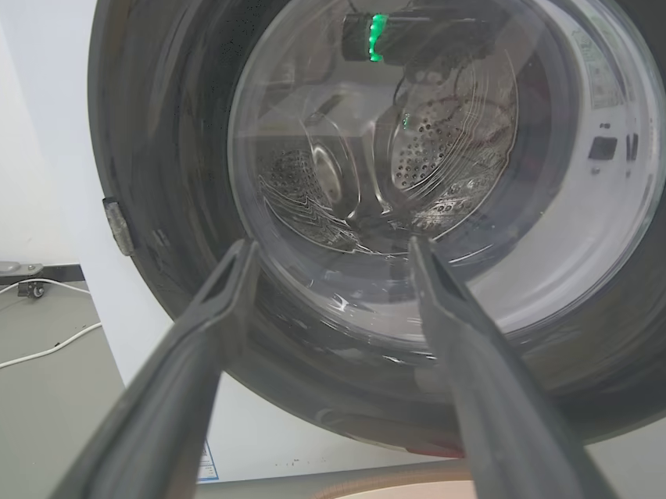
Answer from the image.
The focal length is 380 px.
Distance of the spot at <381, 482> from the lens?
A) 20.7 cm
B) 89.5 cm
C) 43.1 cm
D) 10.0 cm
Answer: C
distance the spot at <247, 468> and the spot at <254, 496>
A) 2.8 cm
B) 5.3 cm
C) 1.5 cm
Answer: B
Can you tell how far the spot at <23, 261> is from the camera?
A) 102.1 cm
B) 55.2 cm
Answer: A
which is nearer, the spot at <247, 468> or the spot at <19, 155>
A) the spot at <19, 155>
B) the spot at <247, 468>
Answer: B
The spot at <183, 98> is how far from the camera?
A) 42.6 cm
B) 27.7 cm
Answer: B
